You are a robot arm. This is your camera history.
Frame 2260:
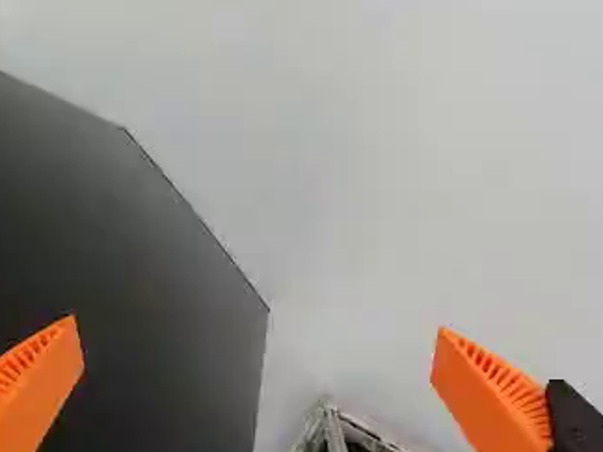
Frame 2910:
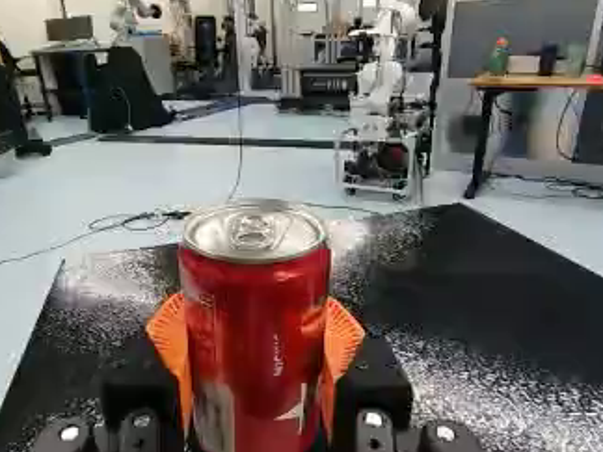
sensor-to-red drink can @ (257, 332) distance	6 in.
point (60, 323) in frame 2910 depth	14 in.
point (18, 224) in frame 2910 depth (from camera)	104 in.
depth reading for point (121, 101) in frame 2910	206 in.
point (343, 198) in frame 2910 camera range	120 in.
